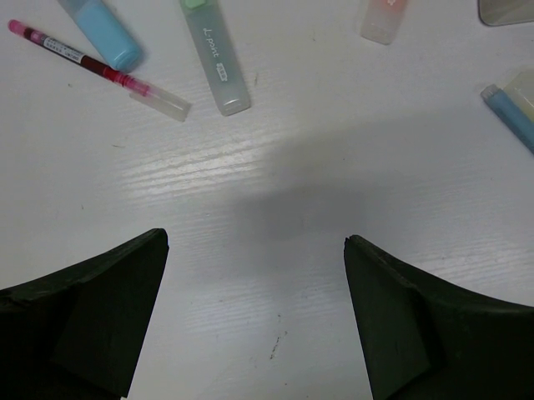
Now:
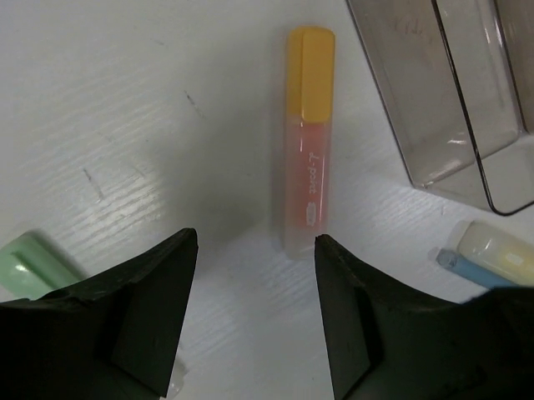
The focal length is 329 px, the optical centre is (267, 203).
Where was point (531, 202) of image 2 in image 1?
out of view
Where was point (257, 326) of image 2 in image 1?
[319, 89]
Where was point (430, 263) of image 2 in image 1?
[473, 96]
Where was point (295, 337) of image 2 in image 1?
[344, 112]
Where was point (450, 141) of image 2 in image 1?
out of view
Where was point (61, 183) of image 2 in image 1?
out of view
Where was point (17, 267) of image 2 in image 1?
out of view
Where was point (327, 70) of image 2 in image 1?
out of view
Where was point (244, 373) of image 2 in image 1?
[294, 127]
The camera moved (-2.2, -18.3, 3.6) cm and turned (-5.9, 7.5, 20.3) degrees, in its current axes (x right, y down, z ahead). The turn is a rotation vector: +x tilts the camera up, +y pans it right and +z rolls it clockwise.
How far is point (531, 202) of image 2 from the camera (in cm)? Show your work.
Match in image 1: out of view, so can't triangulate
Depth by eye ≈ 20.7 cm
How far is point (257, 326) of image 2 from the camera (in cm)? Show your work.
Match in image 1: (319, 89)
Lens distortion: small
Corrected for the turn = (319, 89) rotated by (5.9, -7.5, -20.3) degrees = (227, 47)
Disparity in y = 47 - 326 = -279 px
Pixels from centre = 47 - 203 = -156 px
Depth = (focal length × move down - pixels from centre × move ahead) / disparity = (329 × (-18.3) - (-156) × 3.6) / (-279) = (-6020.7 - (-561.6)) / (-279) = -5459.1 / (-279) = 19.6 cm
